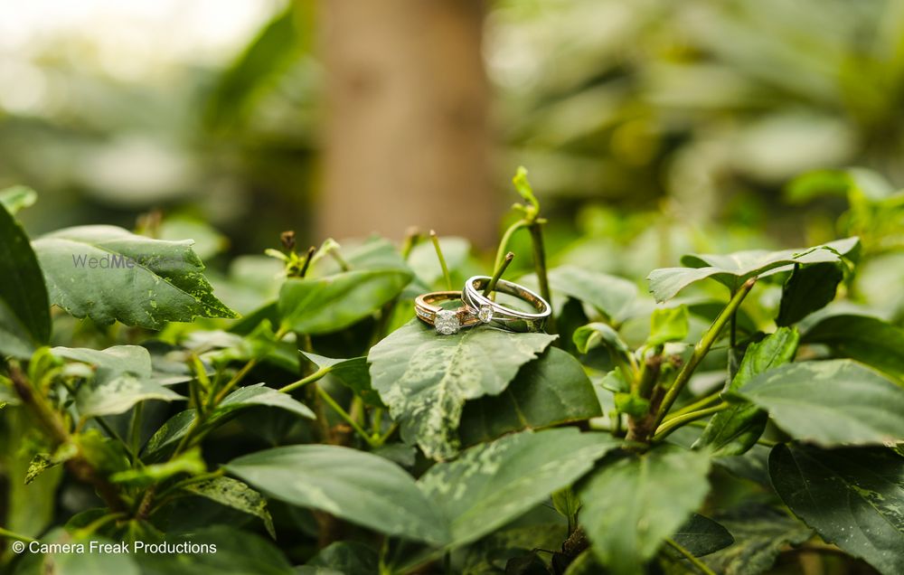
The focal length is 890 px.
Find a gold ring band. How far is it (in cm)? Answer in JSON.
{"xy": [442, 314], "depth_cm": 20.4}
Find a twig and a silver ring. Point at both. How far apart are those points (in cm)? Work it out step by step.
Twig: pixel (702, 350), depth ≈ 19.1 cm
Silver ring: pixel (503, 312), depth ≈ 20.8 cm
Offset in the image plane ≈ 4.3 cm
Depth offset = 20.8 - 19.1 = 1.7 cm
Distance = sqrt(offset in the image plane^2 + depth offset^2) = sqrt(4.3^2 + 1.7^2) = 4.6 cm
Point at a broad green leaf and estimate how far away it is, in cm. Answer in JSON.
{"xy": [345, 488], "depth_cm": 16.5}
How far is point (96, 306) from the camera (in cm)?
21.3
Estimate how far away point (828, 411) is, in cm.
16.9
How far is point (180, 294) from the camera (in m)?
0.211
